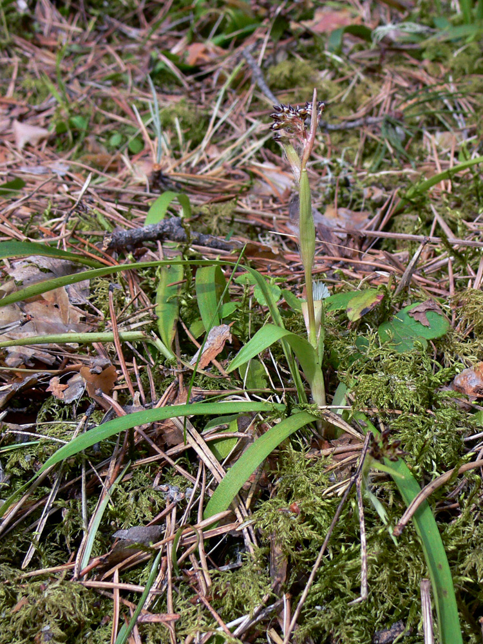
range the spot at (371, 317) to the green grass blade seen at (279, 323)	6 centimeters
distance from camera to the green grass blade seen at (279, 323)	21 centimeters
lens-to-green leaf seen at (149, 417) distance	19 centimeters
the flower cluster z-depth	18 centimeters
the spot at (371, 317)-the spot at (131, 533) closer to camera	the spot at (131, 533)
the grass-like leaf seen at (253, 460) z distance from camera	19 centimeters
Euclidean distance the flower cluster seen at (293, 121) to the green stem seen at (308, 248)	4 centimeters
